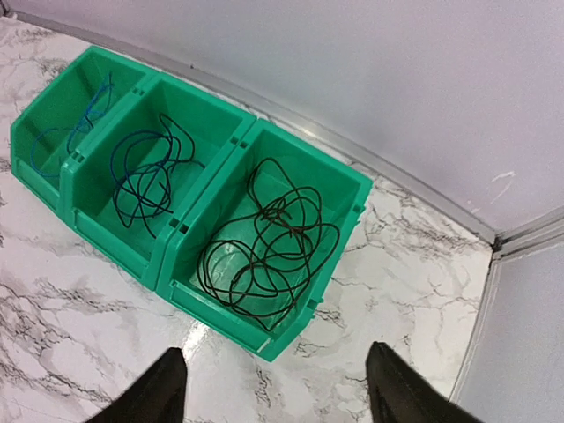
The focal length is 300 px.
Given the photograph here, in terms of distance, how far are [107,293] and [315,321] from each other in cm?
21.4

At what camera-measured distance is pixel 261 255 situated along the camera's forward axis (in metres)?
0.304

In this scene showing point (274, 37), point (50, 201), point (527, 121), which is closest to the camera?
point (527, 121)

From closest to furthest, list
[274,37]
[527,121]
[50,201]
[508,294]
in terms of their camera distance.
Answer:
[527,121], [50,201], [274,37], [508,294]

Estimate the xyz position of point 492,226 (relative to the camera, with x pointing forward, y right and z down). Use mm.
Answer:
(367, 318, 26)

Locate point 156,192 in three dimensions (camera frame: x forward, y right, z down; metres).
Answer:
(0.313, -0.128, -0.018)

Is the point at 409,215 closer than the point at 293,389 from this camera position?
No

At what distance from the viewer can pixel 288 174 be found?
30.0 centimetres

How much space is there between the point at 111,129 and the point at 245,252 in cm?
17.7

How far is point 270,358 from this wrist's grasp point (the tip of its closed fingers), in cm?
16.5

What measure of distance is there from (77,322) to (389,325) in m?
0.331

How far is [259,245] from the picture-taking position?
30.8cm

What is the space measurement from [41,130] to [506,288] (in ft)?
2.087

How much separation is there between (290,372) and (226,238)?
0.149 meters

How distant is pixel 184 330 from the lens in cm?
26.9

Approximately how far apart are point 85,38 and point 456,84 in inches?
21.92

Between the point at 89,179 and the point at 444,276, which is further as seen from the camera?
the point at 444,276

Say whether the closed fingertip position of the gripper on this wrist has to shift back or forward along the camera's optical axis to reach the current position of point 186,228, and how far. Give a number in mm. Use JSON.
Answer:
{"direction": "forward", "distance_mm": 136}

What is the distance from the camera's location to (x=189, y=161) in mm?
325

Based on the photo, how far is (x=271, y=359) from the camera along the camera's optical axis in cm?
24.1

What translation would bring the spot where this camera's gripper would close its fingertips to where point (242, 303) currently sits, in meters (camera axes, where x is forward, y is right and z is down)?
(0.191, -0.032, 0.039)

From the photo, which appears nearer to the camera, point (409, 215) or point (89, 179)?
point (89, 179)

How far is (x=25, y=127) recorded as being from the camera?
9.99 inches

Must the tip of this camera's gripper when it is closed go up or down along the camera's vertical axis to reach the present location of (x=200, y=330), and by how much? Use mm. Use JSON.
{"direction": "down", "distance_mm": 64}

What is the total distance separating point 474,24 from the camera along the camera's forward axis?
7.07 inches

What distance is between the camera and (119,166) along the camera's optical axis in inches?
11.37

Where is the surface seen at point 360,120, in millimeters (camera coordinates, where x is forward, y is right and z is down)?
(346, 103, -107)
